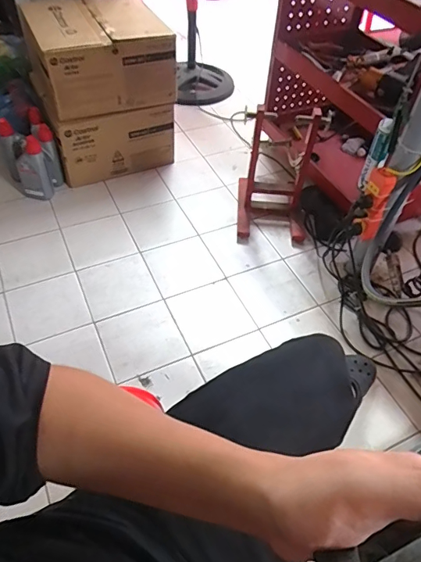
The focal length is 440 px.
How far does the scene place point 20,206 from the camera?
5.067 ft

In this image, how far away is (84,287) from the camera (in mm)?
1313

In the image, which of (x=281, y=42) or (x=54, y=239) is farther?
(x=281, y=42)

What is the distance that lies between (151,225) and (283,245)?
454 mm

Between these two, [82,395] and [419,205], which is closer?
[82,395]

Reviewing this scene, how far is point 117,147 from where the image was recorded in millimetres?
1568

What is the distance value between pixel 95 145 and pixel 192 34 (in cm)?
107.1

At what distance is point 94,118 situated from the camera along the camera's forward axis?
1469mm

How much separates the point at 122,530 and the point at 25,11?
158.6cm

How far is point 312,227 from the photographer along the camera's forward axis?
156.6cm

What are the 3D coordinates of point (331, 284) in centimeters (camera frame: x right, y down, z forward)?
(37.1, 0.9, 133.6)

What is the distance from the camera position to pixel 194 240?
145.6 centimetres

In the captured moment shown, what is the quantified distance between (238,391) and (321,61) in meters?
1.377

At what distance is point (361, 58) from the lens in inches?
59.09

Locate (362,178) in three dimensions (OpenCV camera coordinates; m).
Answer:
(0.441, -0.297, 1.253)

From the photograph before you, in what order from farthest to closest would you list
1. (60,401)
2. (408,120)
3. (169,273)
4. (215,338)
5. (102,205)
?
(102,205) → (169,273) → (215,338) → (408,120) → (60,401)

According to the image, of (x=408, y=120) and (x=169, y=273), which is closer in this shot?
(x=408, y=120)

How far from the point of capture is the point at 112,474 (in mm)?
295

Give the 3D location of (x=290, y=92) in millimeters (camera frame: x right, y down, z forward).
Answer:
(333, -780, 1782)

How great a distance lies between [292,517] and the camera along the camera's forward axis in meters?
0.204

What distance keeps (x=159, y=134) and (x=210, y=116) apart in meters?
0.534

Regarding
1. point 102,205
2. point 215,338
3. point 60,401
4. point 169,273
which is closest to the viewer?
point 60,401

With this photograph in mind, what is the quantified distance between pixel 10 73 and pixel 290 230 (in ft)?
4.007
